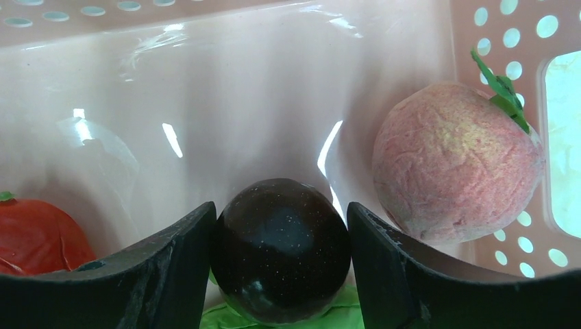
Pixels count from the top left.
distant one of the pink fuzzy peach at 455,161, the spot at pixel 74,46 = spot at pixel 74,46
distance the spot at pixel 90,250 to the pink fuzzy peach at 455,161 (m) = 0.167
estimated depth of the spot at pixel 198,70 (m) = 0.153
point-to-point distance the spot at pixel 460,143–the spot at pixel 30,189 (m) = 0.201
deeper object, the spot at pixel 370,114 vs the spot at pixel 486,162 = spot at pixel 370,114
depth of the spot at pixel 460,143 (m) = 0.107
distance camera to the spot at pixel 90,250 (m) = 0.142
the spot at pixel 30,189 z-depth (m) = 0.150
